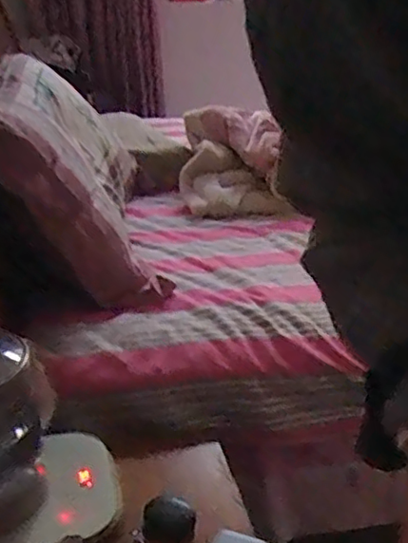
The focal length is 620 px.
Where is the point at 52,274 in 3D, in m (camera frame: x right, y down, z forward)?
(-0.233, 0.005, 0.961)

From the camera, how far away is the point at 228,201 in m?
1.440

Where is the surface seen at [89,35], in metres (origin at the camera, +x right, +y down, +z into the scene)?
(-0.480, -0.987, 2.701)

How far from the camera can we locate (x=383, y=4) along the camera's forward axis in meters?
0.339

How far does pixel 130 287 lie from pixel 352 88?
0.771 meters

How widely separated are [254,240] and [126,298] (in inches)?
13.25

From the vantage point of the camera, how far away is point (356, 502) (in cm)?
98.2

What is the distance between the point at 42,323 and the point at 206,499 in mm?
390

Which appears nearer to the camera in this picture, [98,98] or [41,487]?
[41,487]

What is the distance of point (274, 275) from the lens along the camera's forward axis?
3.627 feet

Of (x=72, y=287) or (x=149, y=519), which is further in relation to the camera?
(x=72, y=287)

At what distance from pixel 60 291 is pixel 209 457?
1.187 feet

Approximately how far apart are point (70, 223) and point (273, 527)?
1.846 feet

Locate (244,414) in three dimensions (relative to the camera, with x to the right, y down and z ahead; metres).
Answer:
(0.059, 0.207, 0.888)

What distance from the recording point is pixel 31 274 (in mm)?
918

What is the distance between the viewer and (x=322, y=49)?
338 millimetres

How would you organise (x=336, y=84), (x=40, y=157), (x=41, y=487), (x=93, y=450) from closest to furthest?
(x=336, y=84), (x=41, y=487), (x=93, y=450), (x=40, y=157)

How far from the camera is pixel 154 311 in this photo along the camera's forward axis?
3.331 ft

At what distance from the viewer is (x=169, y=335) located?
956 mm

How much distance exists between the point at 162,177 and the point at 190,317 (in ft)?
2.199

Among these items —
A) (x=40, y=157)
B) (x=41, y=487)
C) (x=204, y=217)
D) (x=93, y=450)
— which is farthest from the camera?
(x=204, y=217)

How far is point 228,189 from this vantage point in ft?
4.806

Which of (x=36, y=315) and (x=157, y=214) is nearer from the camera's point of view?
(x=36, y=315)
